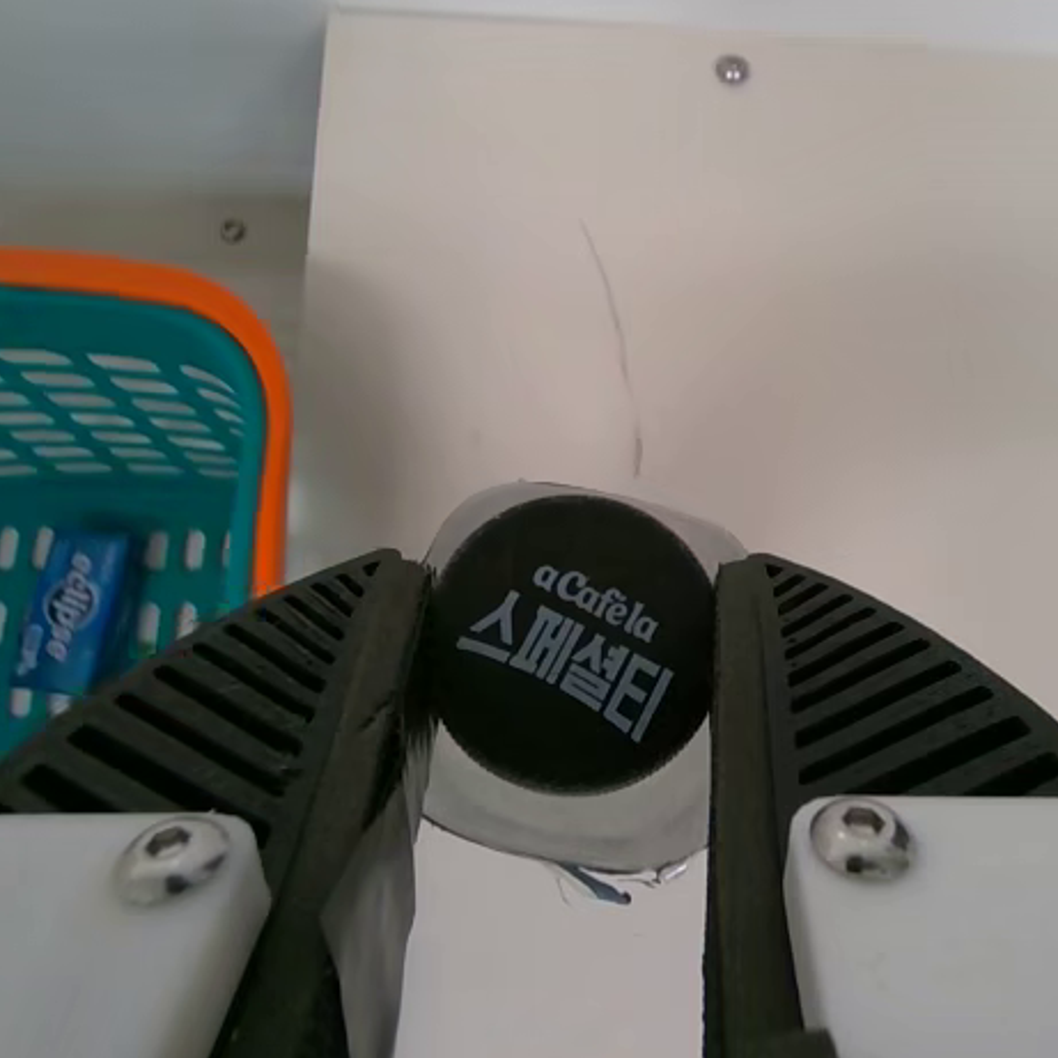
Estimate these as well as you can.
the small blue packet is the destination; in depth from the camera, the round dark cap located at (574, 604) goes farther
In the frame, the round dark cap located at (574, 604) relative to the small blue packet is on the right.
